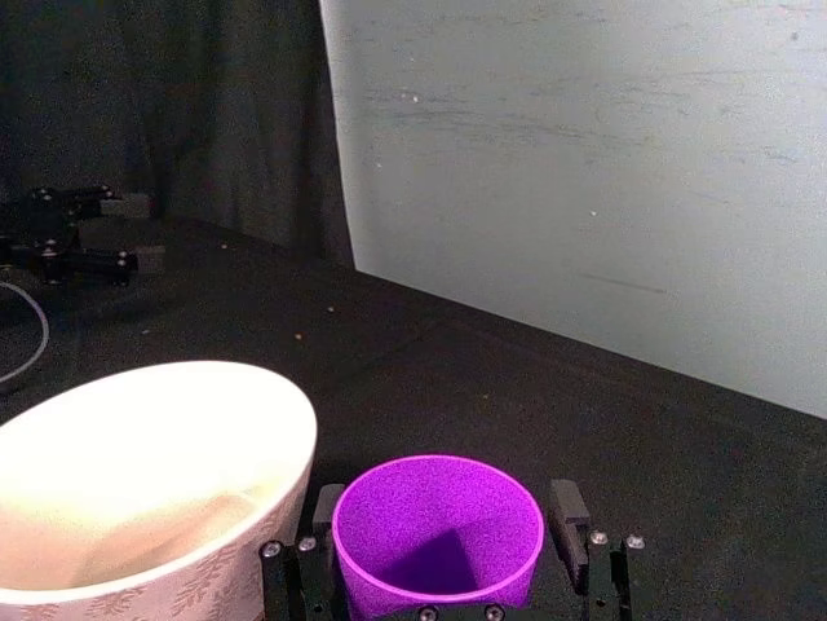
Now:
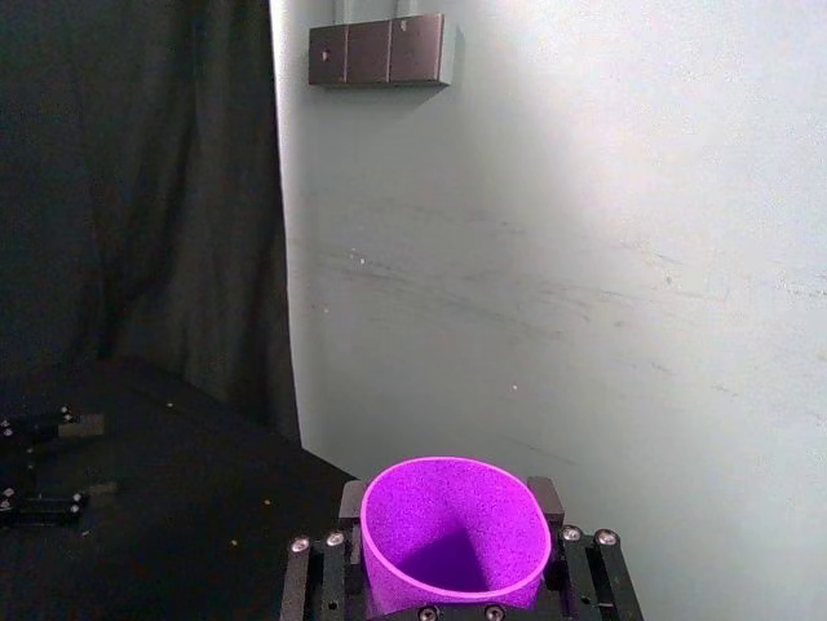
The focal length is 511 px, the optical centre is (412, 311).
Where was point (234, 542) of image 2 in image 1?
[298, 336]
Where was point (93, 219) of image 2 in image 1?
[127, 62]
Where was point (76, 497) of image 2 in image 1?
[123, 254]
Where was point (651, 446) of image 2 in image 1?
[761, 257]
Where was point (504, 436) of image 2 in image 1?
[582, 273]
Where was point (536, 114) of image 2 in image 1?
out of view
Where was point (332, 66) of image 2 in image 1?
out of view
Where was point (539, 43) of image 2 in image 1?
out of view
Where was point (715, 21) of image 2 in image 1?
out of view
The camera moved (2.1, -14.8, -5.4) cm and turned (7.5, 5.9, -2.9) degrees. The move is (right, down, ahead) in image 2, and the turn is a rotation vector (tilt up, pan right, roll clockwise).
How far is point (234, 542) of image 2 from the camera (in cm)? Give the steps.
Same point in image 1: (298, 336)
Lens distortion: small
Without the rotation = (298, 336) rotated by (-7.5, -5.9, 2.9) degrees = (236, 398)
Parallax in y = 398 - 542 = -144 px
Pixels from centre = 398 - 311 = 87 px
Depth = (focal length · move down - pixels from centre · move ahead) / parallax = (511 · (-14.8) - 87 · (-5.4)) / (-144) = (-7562.8 - (-469.8)) / (-144) = -7093 / (-144) = 49.3 cm
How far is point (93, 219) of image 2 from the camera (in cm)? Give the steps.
Same point in image 1: (127, 62)
Lens distortion: small
Without the rotation = (127, 62) rotated by (-7.5, -5.9, 2.9) degrees = (84, 113)
Parallax in y = 113 - 219 = -106 px
Pixels from centre = 113 - 311 = -198 px
Depth = (focal length · move down - pixels from centre · move ahead) / parallax = (511 · (-14.8) - (-198) · (-5.4)) / (-106) = (-7562.8 - 1069.2) / (-106) = -8632 / (-106) = 81.4 cm
